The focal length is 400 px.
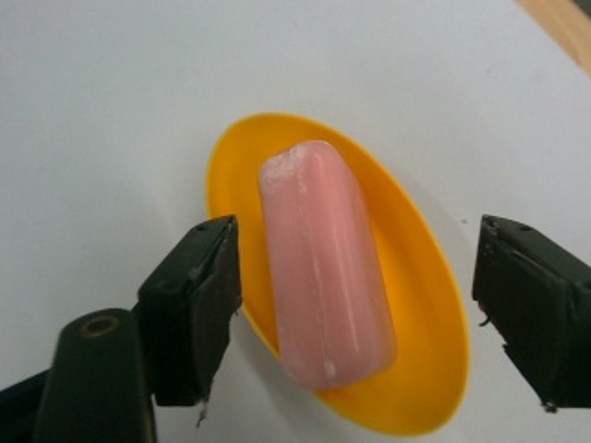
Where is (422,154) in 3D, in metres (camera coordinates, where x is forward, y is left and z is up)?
(0.215, -0.070, 0.037)

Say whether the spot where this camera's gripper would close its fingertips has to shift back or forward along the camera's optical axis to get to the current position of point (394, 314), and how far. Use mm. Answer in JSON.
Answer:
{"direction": "forward", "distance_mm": 40}

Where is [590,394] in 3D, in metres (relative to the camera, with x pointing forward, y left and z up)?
(0.068, -0.053, -0.031)

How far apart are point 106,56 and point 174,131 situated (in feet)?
0.207

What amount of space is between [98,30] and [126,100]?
0.051 m

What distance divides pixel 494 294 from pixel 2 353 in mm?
202

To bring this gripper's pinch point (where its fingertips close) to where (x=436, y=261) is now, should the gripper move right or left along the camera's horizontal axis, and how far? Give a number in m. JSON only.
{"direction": "right", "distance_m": 0.034}

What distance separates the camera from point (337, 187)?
0.403ft

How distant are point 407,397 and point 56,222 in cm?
17.8

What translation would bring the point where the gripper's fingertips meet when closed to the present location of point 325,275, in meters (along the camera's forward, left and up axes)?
(0.003, 0.008, -0.009)

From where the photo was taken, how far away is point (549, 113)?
22.4cm

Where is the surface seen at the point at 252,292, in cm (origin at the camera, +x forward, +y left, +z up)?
(14.1, 1.5, -2.5)

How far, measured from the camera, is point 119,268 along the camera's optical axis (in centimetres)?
19.6

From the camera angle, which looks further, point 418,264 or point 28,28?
point 28,28

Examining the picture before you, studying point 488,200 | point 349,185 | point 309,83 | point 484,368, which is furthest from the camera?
point 309,83

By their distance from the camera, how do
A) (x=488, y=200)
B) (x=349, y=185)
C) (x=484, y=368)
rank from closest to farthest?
(x=349, y=185) < (x=484, y=368) < (x=488, y=200)

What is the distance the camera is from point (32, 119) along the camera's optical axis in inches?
8.63

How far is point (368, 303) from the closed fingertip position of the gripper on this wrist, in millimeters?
18

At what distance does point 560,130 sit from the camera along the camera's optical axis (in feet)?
0.725

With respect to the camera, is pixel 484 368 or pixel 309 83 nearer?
pixel 484 368

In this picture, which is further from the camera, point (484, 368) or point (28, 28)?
point (28, 28)

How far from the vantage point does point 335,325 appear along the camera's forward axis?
0.367 feet

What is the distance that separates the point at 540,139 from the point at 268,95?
15.6cm

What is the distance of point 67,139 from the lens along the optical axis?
8.50 inches

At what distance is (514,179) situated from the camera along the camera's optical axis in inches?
8.33

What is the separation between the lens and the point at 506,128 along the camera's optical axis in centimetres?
22.1

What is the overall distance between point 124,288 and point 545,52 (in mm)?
275
